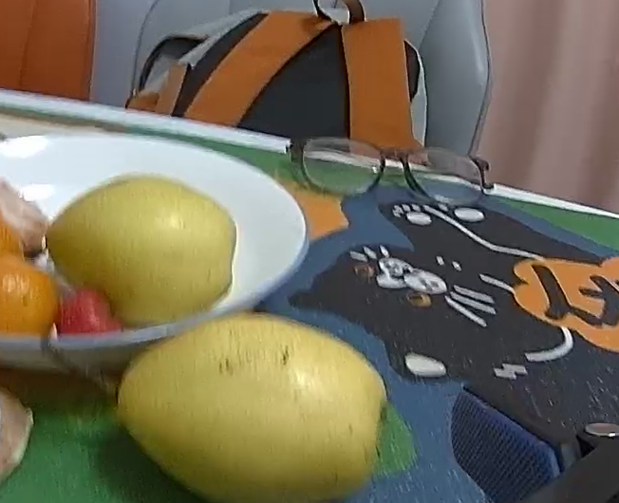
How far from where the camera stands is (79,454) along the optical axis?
8.97 inches

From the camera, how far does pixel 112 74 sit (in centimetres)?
116.3

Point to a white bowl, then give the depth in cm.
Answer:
[276,207], 33.7 cm

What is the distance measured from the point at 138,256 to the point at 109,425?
0.210ft

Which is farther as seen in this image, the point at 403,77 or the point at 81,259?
the point at 403,77

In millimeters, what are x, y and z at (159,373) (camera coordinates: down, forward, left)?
(36, 202, 43)

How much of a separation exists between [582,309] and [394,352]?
0.120 meters

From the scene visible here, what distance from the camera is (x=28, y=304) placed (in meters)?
0.245

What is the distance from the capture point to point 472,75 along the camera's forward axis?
77.8 cm

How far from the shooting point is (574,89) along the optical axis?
1444 mm

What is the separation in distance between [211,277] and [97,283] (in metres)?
0.044

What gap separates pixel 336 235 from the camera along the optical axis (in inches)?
15.97

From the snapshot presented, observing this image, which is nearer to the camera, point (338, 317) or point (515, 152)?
point (338, 317)

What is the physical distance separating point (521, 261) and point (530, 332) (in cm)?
7.6

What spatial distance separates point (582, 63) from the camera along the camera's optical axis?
1419 mm

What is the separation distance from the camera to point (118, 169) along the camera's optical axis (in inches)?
15.10

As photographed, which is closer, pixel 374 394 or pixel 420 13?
pixel 374 394

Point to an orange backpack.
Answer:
(297, 64)

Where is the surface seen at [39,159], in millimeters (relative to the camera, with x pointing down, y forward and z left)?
(-51, 372, 149)
